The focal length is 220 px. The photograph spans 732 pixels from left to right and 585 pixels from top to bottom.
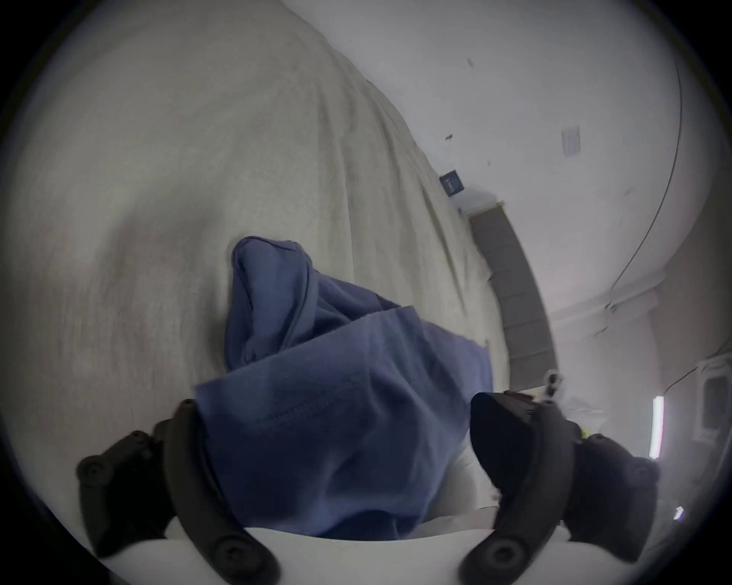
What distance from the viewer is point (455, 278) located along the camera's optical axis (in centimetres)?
45.9

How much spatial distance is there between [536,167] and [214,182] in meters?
1.638

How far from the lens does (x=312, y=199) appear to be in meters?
0.140

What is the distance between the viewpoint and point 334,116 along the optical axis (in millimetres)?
201

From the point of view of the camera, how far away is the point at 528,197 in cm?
118.3

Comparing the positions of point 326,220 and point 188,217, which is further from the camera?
point 326,220

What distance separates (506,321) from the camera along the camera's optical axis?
0.951 m

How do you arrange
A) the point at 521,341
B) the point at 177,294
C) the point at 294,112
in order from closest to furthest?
the point at 177,294, the point at 294,112, the point at 521,341

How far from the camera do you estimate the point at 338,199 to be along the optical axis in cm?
16.5

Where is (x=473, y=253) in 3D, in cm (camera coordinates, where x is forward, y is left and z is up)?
(97.2, -52.6, 19.7)

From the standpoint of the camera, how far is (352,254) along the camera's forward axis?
0.163 metres

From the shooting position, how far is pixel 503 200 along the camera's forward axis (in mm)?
1244

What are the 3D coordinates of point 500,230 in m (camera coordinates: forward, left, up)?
(1.139, -0.821, 0.387)

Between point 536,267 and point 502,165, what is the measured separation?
1594mm

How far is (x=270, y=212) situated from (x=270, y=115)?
93 millimetres

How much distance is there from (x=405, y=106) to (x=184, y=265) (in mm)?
1135

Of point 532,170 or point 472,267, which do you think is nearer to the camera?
point 472,267

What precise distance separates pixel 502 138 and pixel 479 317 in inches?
40.21

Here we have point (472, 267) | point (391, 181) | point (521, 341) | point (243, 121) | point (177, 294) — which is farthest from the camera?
point (521, 341)

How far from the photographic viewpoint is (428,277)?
307 mm

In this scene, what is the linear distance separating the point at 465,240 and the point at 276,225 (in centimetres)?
93.0

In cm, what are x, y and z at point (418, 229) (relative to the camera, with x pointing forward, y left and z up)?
(33.2, -8.3, 10.3)

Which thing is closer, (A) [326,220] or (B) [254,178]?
(B) [254,178]
